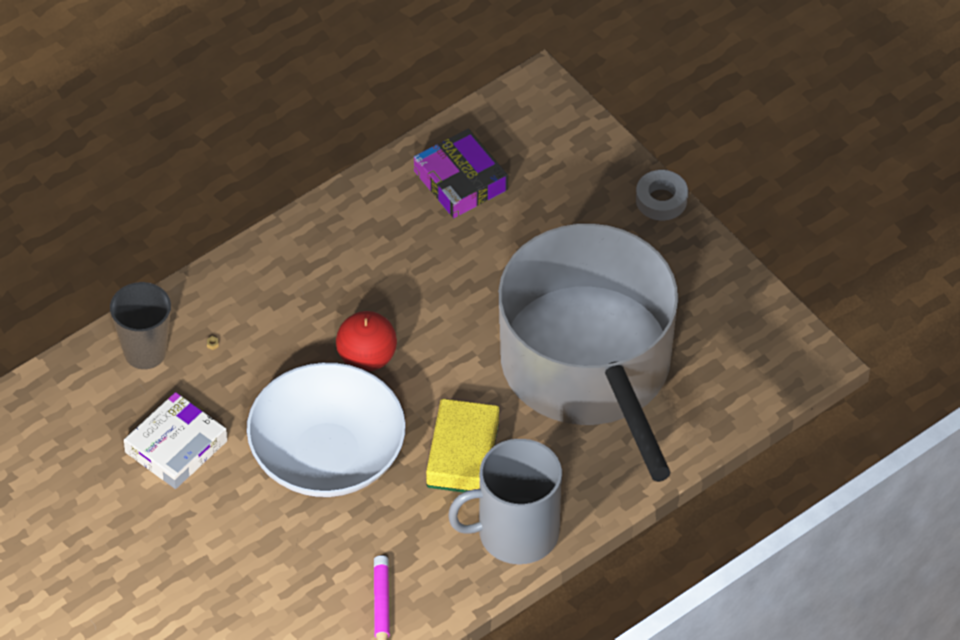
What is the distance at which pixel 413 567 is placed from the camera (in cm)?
465.0

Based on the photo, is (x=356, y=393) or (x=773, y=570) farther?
(x=356, y=393)

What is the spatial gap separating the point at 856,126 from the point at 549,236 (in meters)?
1.12

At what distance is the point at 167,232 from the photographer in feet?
18.65

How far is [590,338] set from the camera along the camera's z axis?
15.838 feet

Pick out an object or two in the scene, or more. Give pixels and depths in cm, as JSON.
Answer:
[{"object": "box", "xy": [175, 440], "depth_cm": 471.6}, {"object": "bowl", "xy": [326, 429], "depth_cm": 475.2}]

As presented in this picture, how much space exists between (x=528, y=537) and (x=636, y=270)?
37.9 centimetres

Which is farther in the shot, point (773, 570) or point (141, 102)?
point (141, 102)

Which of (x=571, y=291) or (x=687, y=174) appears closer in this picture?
(x=571, y=291)

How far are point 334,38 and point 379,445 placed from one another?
1273 millimetres

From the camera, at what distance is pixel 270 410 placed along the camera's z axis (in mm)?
4742

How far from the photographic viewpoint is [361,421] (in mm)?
4755

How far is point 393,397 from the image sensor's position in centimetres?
472.6

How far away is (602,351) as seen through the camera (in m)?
4.82

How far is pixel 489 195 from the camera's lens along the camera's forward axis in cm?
494.2

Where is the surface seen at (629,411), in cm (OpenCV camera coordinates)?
(16.3, 10.0, 461.9)

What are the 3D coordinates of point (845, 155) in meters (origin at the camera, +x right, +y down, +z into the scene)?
(0.498, -0.224, 5.766)

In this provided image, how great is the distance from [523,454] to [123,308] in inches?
19.70
